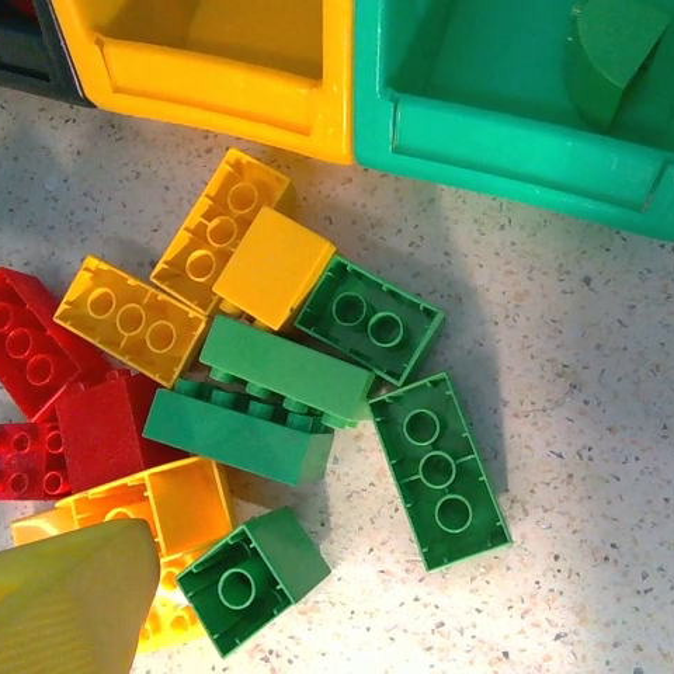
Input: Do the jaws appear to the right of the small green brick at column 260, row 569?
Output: Yes.
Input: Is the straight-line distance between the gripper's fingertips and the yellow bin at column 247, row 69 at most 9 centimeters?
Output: No.
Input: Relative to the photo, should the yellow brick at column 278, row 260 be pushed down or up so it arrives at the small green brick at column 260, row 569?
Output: Down.
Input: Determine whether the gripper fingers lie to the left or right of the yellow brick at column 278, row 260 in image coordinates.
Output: Right.
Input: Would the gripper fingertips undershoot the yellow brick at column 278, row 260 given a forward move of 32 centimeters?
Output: No.
